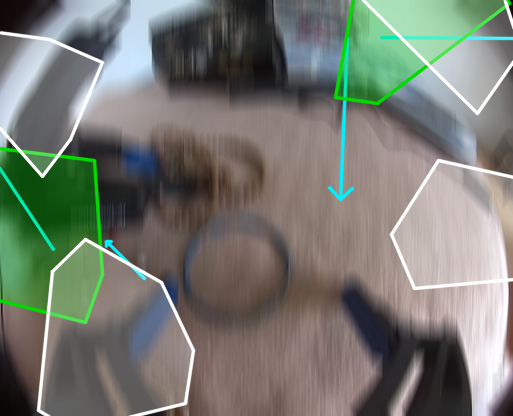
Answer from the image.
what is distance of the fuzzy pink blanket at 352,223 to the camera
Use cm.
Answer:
13.3
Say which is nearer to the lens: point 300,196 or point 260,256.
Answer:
point 260,256
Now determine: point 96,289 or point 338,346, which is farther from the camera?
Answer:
point 96,289
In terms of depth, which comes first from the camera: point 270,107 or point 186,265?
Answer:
point 186,265
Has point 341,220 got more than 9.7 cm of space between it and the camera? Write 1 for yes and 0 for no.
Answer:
1
